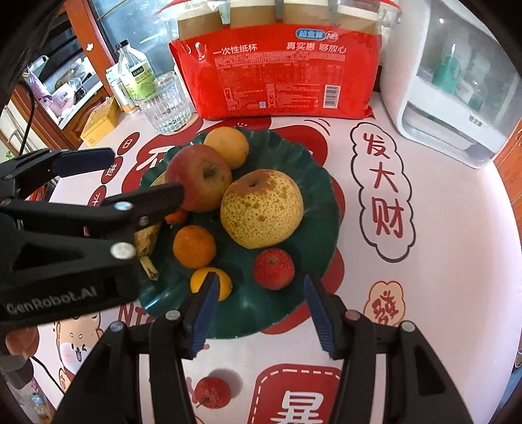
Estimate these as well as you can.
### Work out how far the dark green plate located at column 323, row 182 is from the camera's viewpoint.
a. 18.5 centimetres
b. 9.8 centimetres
a. 18.5 centimetres

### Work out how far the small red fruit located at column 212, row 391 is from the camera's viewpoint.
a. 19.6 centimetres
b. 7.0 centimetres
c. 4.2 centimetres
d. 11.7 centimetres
d. 11.7 centimetres

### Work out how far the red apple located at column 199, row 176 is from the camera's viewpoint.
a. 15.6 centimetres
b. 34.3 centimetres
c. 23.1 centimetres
a. 15.6 centimetres

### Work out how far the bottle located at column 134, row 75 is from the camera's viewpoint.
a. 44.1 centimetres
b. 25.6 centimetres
b. 25.6 centimetres

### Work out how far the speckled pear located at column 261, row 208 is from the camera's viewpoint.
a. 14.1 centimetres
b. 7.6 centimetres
a. 14.1 centimetres

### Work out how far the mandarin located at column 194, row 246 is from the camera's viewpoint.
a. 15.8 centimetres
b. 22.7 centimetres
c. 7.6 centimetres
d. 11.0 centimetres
a. 15.8 centimetres

